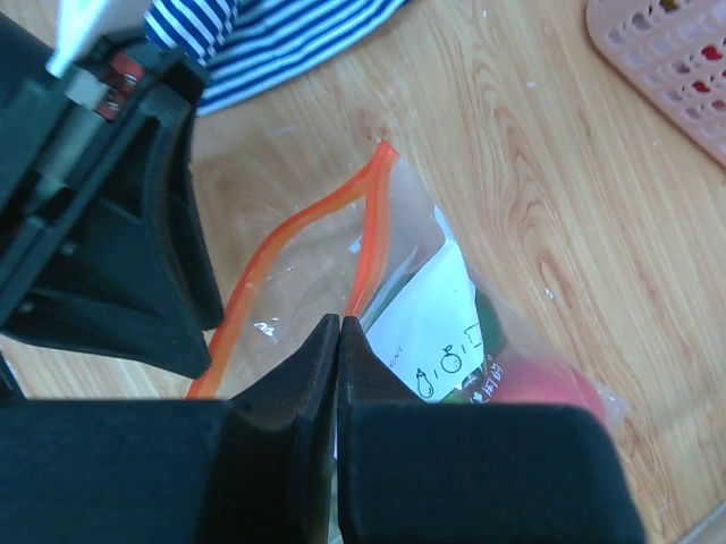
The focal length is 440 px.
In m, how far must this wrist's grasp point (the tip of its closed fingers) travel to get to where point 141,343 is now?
0.088

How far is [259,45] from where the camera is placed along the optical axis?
0.964 feet

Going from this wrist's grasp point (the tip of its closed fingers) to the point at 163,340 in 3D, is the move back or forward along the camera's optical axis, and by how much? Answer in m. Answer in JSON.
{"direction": "forward", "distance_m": 0.030}

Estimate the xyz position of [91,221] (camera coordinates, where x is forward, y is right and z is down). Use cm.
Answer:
(14.3, -8.8, -1.6)

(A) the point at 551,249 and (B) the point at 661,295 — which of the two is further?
(B) the point at 661,295

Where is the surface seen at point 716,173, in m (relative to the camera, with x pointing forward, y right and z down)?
(0.386, 0.316, -0.084)

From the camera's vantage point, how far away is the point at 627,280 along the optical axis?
0.364 m

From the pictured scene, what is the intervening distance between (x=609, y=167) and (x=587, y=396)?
0.613 ft

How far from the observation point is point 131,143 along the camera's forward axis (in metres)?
0.128

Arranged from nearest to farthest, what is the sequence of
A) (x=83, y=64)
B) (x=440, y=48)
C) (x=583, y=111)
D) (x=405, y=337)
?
1. (x=83, y=64)
2. (x=405, y=337)
3. (x=440, y=48)
4. (x=583, y=111)

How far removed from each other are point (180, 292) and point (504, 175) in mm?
262

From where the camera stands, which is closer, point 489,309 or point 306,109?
point 306,109

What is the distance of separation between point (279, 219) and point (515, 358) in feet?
0.662

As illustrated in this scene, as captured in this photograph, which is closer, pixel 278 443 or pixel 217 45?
pixel 278 443

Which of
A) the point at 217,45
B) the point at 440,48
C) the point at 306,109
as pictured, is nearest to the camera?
the point at 217,45

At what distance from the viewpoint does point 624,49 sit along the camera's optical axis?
0.333 m

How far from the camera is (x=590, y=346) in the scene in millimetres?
355

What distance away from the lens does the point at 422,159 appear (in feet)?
1.065

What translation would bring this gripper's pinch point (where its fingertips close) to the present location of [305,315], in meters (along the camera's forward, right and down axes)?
(0.155, -0.031, 0.012)

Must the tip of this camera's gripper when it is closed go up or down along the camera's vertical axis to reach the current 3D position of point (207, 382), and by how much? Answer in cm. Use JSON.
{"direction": "down", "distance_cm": 3.6}

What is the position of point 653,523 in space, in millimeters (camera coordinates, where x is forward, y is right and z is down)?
(367, 247, 214)

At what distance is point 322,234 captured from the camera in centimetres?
30.7

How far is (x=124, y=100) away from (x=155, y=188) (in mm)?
26

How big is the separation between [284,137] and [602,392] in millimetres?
318

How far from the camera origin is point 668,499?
371mm

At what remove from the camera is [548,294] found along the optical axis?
34.7cm

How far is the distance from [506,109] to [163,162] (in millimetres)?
287
